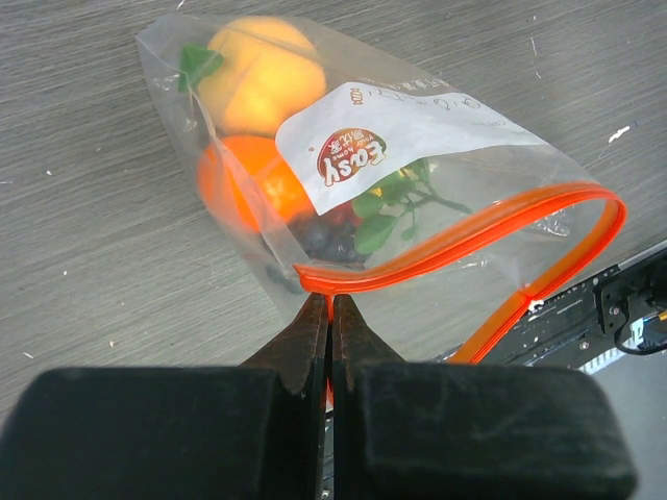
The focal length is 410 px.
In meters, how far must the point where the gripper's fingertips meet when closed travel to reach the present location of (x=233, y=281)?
0.210

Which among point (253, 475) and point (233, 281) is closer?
point (253, 475)

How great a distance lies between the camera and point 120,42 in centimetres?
28.0

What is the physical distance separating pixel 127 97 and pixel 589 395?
1.081 feet

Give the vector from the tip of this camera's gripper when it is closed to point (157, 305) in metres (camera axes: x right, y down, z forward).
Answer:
(-0.139, 0.026, 0.177)

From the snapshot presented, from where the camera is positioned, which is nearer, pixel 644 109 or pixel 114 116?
pixel 114 116

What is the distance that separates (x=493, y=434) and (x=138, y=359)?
0.353 meters

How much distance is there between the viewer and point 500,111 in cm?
39.3

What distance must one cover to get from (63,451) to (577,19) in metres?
0.510

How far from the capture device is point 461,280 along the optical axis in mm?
418

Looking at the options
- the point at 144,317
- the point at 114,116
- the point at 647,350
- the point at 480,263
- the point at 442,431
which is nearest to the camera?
the point at 442,431

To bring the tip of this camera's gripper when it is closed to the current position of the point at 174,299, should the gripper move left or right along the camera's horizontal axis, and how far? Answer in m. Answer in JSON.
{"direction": "left", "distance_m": 0.127}

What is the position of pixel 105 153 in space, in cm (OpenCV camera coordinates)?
(-16.4, -7.1, 29.2)

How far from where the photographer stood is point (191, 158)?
0.298 m

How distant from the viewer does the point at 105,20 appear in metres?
0.275

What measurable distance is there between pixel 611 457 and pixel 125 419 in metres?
0.037

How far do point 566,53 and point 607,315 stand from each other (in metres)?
0.305

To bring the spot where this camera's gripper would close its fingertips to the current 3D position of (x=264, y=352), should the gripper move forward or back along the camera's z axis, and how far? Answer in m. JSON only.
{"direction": "back", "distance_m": 0.060}

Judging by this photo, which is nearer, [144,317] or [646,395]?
[144,317]

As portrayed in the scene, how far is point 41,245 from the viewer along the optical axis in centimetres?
29.1

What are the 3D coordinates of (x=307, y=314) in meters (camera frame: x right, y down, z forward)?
(-0.007, 0.018, 0.116)

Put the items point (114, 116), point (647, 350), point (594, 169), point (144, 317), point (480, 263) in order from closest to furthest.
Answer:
point (114, 116) → point (144, 317) → point (480, 263) → point (594, 169) → point (647, 350)

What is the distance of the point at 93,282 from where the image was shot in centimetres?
30.7

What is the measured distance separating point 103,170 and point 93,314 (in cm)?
11.0

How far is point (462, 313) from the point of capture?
42.7 cm

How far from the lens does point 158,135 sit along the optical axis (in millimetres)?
301

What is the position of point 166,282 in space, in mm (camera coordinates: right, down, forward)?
(-134, 24, 325)
